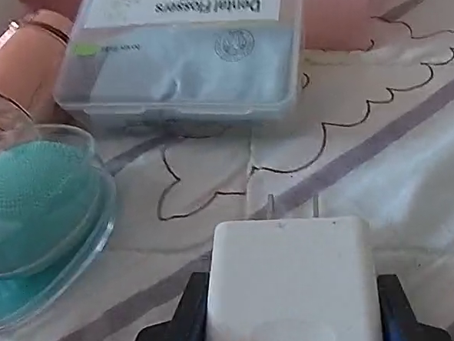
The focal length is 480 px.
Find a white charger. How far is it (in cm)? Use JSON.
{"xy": [293, 321], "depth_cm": 9.8}
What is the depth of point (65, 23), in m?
0.172
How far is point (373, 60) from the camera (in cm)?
19.9
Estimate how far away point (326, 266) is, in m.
0.106
